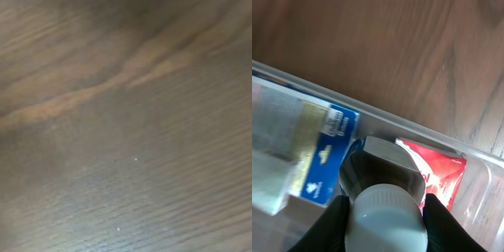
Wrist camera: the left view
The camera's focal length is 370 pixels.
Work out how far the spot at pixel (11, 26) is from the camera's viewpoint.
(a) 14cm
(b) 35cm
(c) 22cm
b
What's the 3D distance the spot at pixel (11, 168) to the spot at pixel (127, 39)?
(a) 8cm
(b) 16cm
b
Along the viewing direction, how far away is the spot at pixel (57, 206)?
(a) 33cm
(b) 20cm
a
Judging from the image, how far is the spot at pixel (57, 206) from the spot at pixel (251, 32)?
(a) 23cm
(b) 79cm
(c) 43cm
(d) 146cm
a
